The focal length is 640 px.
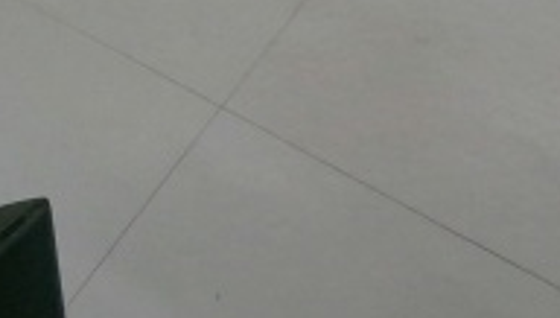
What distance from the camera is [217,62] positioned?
21.0cm

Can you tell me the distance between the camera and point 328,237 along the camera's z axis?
17.9 cm

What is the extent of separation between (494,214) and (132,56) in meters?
0.126

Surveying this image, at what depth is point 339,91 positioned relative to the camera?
20.0 cm

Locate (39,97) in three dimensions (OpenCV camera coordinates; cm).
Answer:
(-7.7, -2.0, 21.0)

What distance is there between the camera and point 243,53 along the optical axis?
21.0cm

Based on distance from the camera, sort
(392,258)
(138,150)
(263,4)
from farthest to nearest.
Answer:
1. (263,4)
2. (138,150)
3. (392,258)

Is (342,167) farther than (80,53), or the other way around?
(80,53)

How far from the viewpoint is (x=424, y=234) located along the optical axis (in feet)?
0.580

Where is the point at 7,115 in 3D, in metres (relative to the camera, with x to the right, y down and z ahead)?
(-0.087, -0.014, 0.208)

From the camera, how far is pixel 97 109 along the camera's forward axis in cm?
20.6

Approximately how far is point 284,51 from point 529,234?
0.313ft

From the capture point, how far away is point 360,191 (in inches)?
7.26

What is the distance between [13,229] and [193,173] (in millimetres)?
112

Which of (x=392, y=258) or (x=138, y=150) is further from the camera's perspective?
(x=138, y=150)

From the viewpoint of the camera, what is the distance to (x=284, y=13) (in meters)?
0.216

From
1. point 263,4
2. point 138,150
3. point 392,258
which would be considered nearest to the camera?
point 392,258

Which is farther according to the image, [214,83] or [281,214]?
[214,83]

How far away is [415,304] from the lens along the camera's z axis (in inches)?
6.62

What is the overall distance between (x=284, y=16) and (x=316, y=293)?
0.313 feet

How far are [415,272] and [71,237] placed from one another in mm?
99

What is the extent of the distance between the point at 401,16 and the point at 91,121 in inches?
4.17

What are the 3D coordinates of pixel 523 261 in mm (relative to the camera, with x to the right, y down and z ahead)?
(67, 28, 170)
